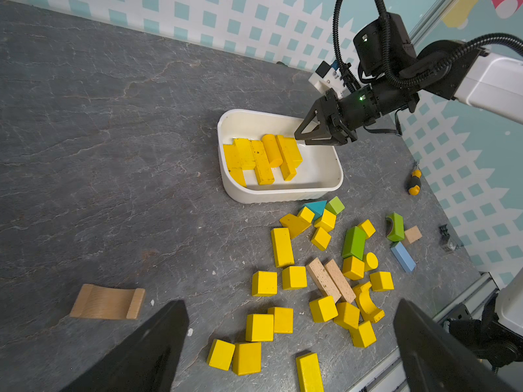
Prompt: Find the left/right offset of the yellow cube located at (221,351) relative to the tips of the gripper. No need to be exact. Say it as you would aloud.
Response: Three inches left

Prompt: left/right distance from the fingertips to the green block located at (354,237)
No need to be exact. Say it as you would aloud.
Response: Five inches right

Prompt: The yellow cube located at (221,351) - up or down from the gripper axis in the wrist image?
Response: Down

Prompt: Given the gripper's current pointing direction, how far ahead of the fingertips is the yellow cube located at (221,351)? No need to be exact. Say it as you would aloud.
Response: Four inches

Prompt: Is the yellow block located at (280,236) located on the left relative to the gripper in this image? (Y/N)
Response: Y

Prompt: Could you estimate how far the yellow block located at (280,236) is from the camera? No need to be exact. Say it as you would aloud.
Response: Fifteen inches

